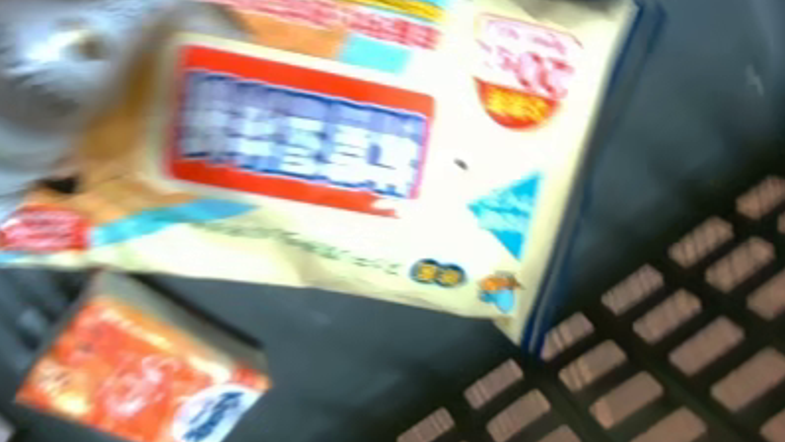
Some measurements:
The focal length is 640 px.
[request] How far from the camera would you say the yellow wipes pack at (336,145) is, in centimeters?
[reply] 21
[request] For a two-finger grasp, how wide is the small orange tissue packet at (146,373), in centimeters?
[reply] 7
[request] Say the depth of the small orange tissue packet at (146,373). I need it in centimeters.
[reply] 23
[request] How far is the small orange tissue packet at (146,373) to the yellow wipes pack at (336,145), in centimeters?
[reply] 11
